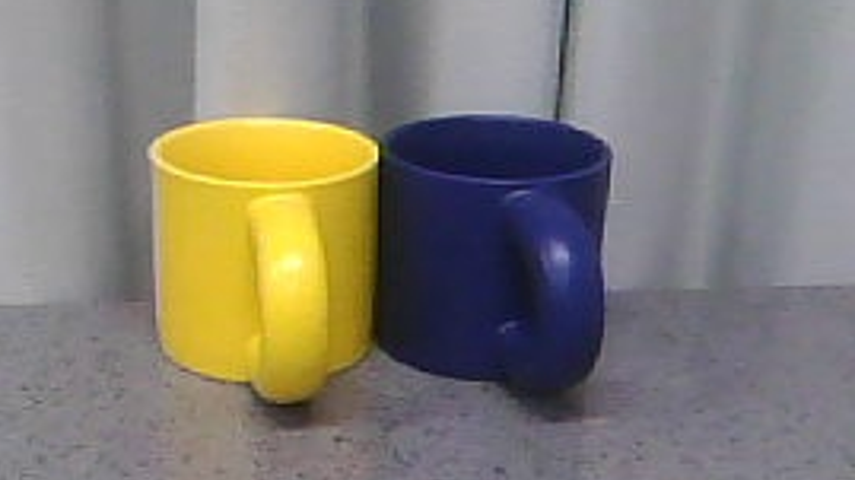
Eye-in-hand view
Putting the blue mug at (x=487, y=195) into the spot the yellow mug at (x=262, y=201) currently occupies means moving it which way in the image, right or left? Left
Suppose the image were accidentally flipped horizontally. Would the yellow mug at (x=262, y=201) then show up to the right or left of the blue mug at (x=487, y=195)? Right
